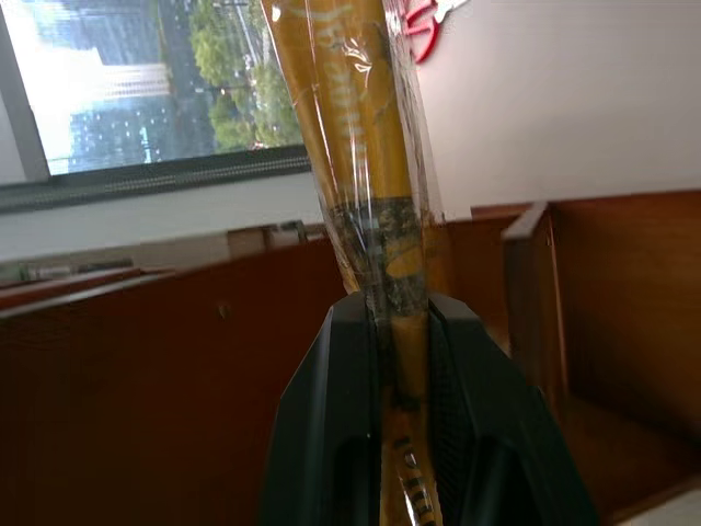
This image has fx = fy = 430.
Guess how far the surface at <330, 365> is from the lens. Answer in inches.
2.7 in
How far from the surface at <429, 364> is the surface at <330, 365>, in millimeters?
25 mm
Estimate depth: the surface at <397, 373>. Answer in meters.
0.085 m
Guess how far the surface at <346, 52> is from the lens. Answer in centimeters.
8.2 cm
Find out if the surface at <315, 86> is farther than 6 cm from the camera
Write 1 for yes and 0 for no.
1
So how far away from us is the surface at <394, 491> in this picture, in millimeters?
90 mm
